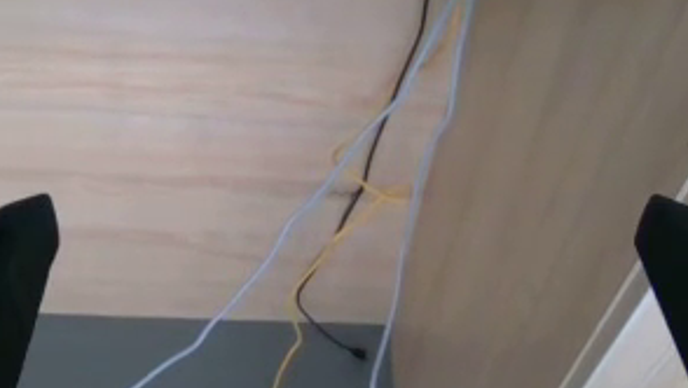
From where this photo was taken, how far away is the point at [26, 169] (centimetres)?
Approx. 103.4 cm.
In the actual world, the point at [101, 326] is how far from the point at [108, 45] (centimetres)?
Approx. 51.1 cm.
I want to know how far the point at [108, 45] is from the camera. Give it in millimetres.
Approx. 909 mm.
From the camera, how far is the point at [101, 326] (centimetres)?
Approx. 123.1 cm.
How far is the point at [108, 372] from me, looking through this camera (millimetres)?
Approx. 1178 mm.
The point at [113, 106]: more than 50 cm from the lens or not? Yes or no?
Yes.
